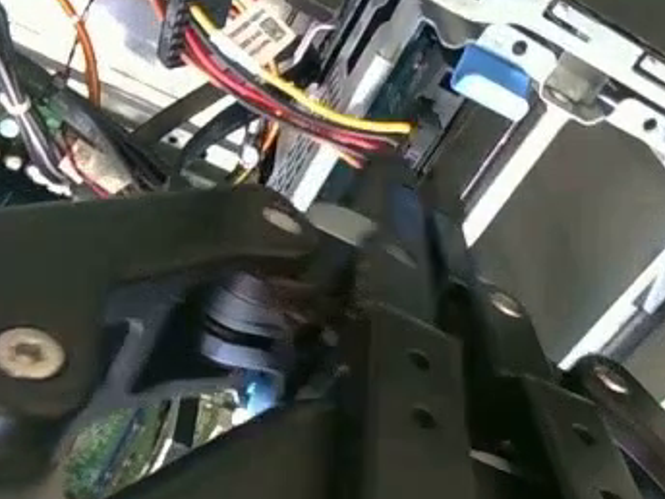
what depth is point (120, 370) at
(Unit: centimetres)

Roughly 9.5 centimetres.

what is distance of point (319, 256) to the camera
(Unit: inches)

Roughly 4.6 inches.

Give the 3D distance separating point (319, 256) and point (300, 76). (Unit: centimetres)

Roughly 11.8 centimetres.

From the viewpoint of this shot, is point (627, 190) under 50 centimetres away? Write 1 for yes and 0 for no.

1

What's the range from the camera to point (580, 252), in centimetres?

Roughly 24.2 centimetres.

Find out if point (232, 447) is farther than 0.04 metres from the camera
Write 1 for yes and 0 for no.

1

